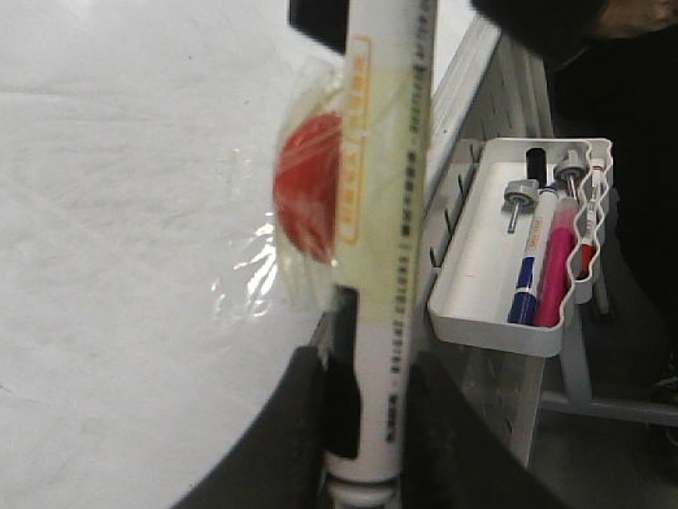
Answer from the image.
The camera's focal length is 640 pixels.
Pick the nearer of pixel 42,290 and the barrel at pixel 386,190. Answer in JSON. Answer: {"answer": "barrel at pixel 386,190"}
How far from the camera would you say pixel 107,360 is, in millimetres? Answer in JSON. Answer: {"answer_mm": 194}
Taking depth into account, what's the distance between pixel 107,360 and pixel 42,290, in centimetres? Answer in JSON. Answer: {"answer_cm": 3}
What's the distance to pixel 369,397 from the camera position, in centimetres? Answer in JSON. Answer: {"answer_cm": 11}
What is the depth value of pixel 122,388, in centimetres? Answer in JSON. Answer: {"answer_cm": 19}
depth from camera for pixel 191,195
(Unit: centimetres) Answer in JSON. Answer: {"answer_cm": 23}
